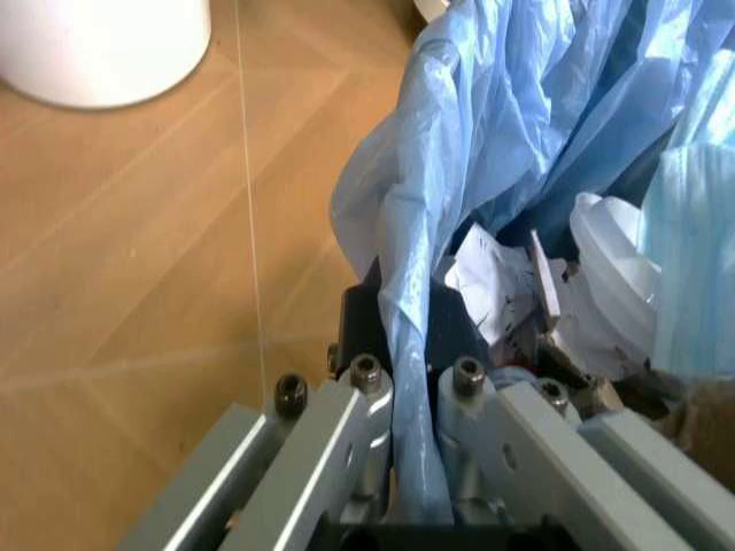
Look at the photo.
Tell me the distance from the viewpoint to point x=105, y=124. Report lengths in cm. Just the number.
54.0
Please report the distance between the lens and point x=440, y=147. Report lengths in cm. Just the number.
12.4
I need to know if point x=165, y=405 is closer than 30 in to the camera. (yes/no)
yes
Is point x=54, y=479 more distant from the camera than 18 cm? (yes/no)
yes
